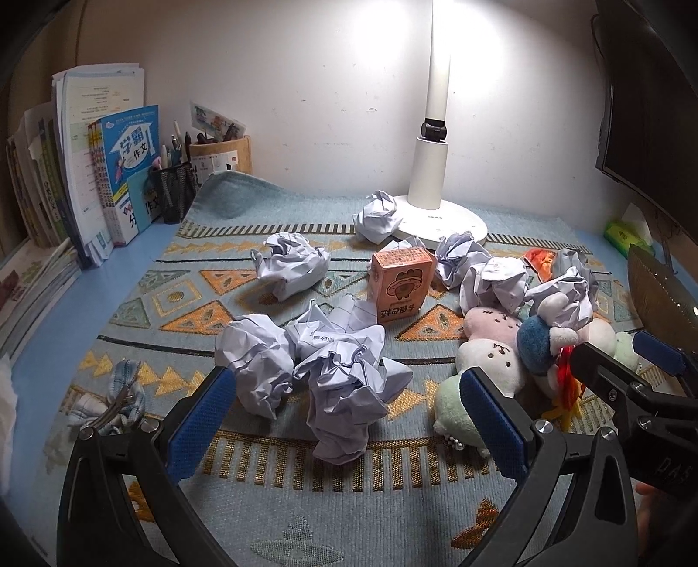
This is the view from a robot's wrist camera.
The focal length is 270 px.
Estimate the distance that separates the rug at x=183, y=301 and point x=542, y=271. Approx. 39.3 cm.
Estimate the distance that separates the orange carton at x=402, y=282 and the paper balls at x=252, y=362. Approx. 11.2 cm.
Estimate the distance that separates point x=344, y=436 and point x=229, y=454. Approx. 7.1 cm.
Estimate the distance that separates point x=442, y=341 and point x=499, y=220. Approx. 32.1 cm.
Estimate the distance that separates point x=558, y=254 and point x=479, y=285. Approx. 11.1 cm.
depth of the orange carton at x=402, y=282 Approx. 18.4 cm.
Quick one: depth of the paper balls at x=252, y=362? Approx. 12.3 cm.
